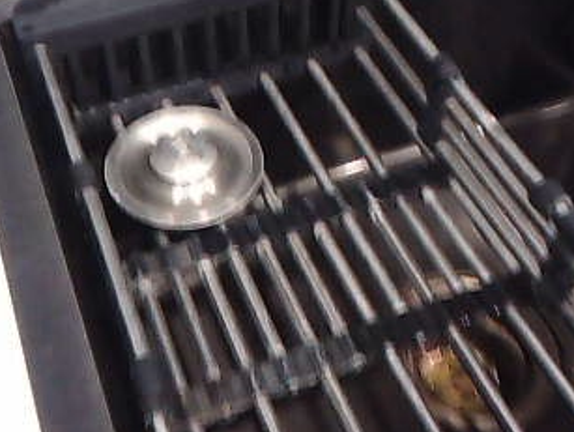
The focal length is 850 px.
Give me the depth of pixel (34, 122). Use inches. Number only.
16.3

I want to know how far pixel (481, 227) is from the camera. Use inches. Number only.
17.6

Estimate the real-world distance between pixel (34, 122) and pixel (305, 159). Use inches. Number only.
5.9

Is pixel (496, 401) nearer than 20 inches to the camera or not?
yes

